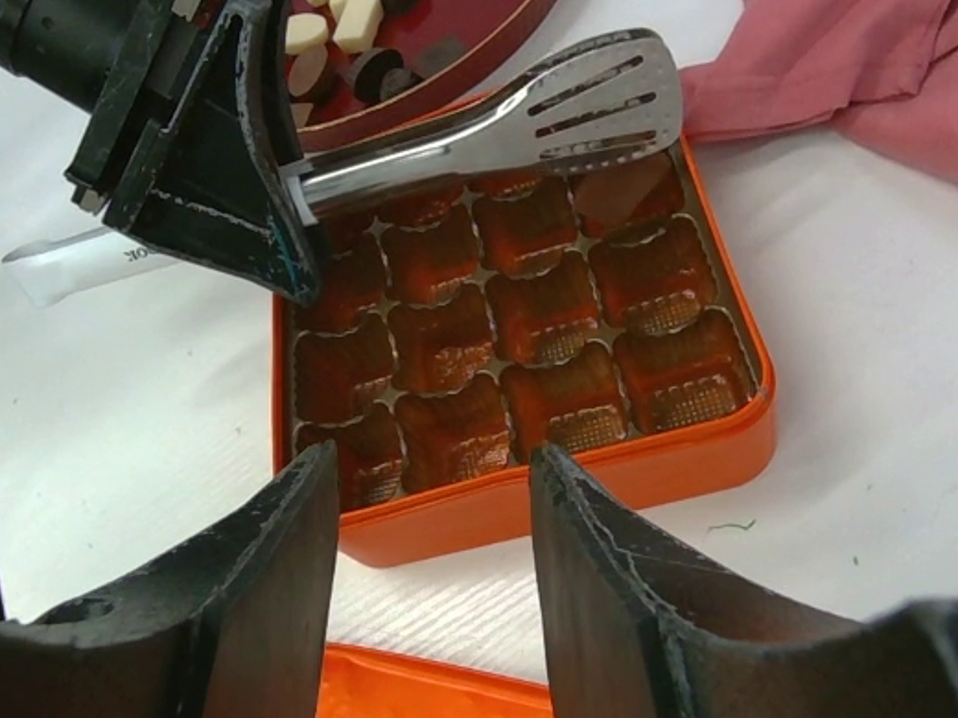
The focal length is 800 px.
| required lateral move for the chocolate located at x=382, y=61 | left |
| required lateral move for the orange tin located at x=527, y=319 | right |
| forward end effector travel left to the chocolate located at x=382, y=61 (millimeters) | 341 |
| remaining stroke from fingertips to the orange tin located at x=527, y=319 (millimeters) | 149 |
